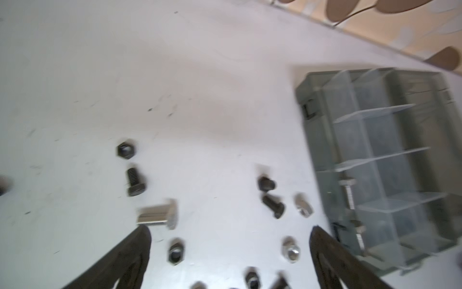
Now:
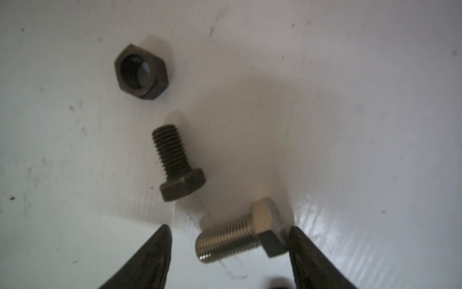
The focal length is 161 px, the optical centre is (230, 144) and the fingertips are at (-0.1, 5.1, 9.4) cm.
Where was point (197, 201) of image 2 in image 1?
[141, 199]
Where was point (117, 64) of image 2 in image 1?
[117, 147]
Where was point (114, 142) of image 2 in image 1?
[105, 177]
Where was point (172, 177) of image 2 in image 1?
[132, 184]
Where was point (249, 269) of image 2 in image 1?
[163, 236]
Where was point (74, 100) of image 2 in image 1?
[90, 160]
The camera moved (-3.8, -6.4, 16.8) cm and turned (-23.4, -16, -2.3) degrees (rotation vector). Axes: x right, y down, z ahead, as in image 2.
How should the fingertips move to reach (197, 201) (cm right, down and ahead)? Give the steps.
In image 1: (141, 199)
Lens distortion: small, but non-square pixels can throw off triangulation
Depth by eye ≈ 10.0 cm
Right of the camera ≈ -2.1 cm
Down from the camera ≈ 3.3 cm
Offset = (right, down, depth) - fingertips = (-2.1, 3.3, 10.0) - (-0.1, 5.1, 9.4) = (-2.0, -1.8, 0.6) cm
Would the fingertips close on that exact spot? maybe
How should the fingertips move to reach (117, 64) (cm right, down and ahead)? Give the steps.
In image 1: (117, 147)
Lens distortion: small
With the camera's turn undone = (117, 147) rotated by (23.4, 16, 2.3) degrees = (170, 78)
Parallax in x = 170 - 117 = 53 px
Pixels from centre = 170 - 230 = -60 px
Depth = (focal length * move right - pixels from centre * move ahead) / parallax = (161 * (-3.8) - (-60) * 16.8) / 53 = (-611.8 - (-1008)) / 53 = 396.2 / 53 = 7.5 cm
Right of the camera ≈ -5.3 cm
Down from the camera ≈ -3.5 cm
Offset = (right, down, depth) - fingertips = (-5.3, -3.5, 7.5) - (-0.1, 5.1, 9.4) = (-5.2, -8.6, -1.9) cm
Would the fingertips close on that exact spot? no
